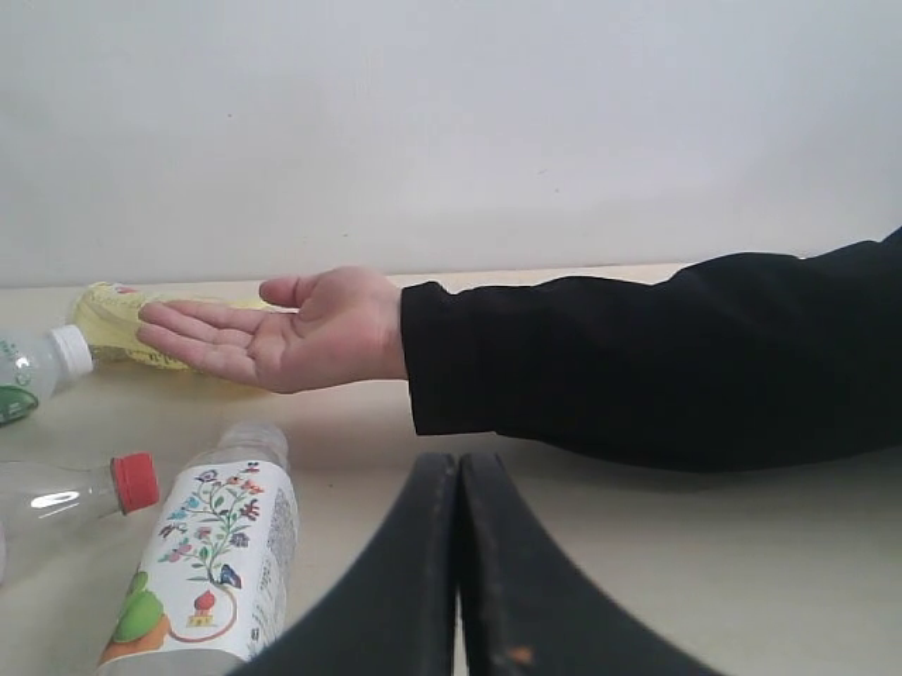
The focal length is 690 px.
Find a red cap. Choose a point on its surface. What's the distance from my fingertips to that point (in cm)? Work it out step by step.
Where the fingertips would meet: at (457, 505), depth ≈ 12.0 cm
Red cap: at (133, 471), depth ≈ 39.2 cm
Ahead = object depth - fingertip depth = 39.2 - 12.0 = 27.2 cm
Right of the fingertips ≈ -17.8 cm
Down from the fingertips ≈ 5.6 cm
Total distance = sqrt(ahead^2 + right^2 + down^2) = sqrt(27.2^2 + (-17.8)^2 + 5.6^2) = 33.0 cm
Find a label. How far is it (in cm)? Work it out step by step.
Location: (207, 590)
Edge pixels: (148, 548), (285, 603)
Span in the image = sqrt((285 - 148)^2 + (603 - 548)^2) = 148 px
True span ≈ 6.4 cm
Depth = focal length * true span / span in the image = 690 * 6.4 / 148 = 29.8 cm
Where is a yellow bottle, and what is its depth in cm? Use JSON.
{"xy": [104, 310], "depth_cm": 54.2}
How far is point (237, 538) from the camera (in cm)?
30.5
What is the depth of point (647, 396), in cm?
34.4
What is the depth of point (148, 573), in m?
0.29
